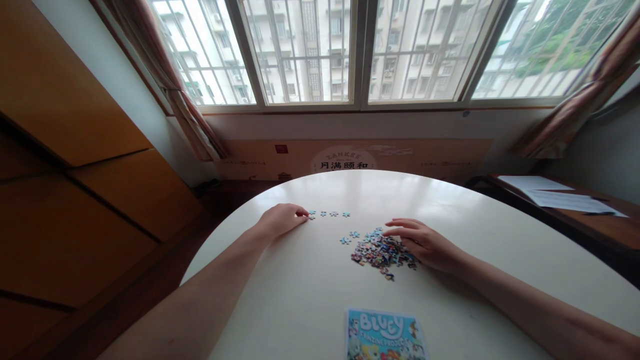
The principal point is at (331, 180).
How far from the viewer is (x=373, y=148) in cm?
133.6

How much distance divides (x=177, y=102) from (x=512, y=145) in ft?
7.938

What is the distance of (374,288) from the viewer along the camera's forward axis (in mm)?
257

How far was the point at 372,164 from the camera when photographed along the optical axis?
146.3 cm

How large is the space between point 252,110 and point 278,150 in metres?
0.427

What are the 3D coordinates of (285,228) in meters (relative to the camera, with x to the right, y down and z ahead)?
(-0.094, 0.132, 0.330)

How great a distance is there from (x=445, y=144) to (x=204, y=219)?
2.217 meters

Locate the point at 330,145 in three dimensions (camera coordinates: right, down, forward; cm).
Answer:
(-0.6, -39.8, 134.2)

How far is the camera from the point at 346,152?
137.2 cm

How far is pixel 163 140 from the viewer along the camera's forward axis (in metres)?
1.256

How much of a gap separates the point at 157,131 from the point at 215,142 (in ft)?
1.313

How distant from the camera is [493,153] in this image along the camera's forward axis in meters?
1.294

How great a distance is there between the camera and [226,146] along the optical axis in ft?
4.651

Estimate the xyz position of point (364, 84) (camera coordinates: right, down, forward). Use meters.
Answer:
(0.228, -0.872, 1.087)

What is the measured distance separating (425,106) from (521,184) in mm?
959

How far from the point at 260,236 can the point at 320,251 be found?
0.420 feet

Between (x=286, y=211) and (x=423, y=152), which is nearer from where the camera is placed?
(x=286, y=211)

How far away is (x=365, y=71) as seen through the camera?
1.054 metres

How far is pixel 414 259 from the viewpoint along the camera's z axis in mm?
303
